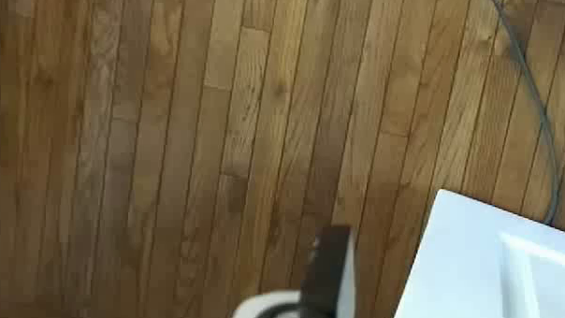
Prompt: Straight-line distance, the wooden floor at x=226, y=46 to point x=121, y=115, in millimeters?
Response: 255 millimeters

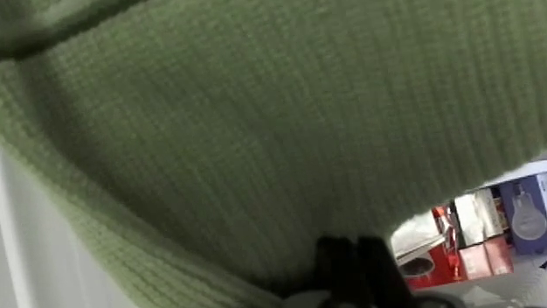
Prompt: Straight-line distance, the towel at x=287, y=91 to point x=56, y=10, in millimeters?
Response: 50 millimeters

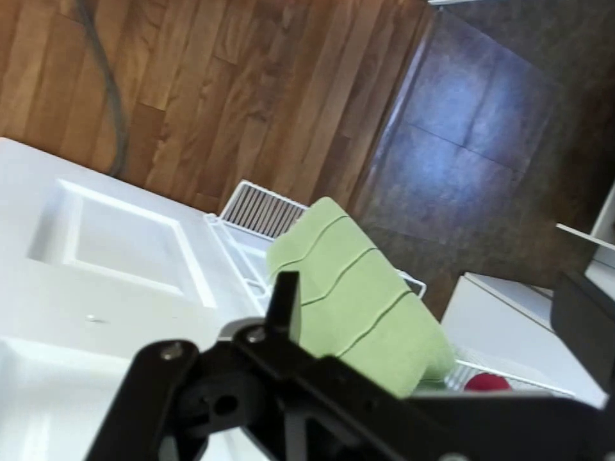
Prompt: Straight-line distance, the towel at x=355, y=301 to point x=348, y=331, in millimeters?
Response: 35 millimeters

